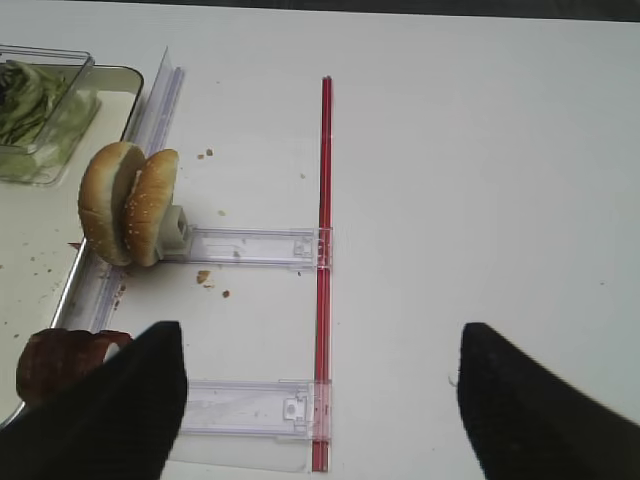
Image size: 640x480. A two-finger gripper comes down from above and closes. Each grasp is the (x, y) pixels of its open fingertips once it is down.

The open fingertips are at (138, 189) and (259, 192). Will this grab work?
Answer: No

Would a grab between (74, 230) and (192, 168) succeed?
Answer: Yes

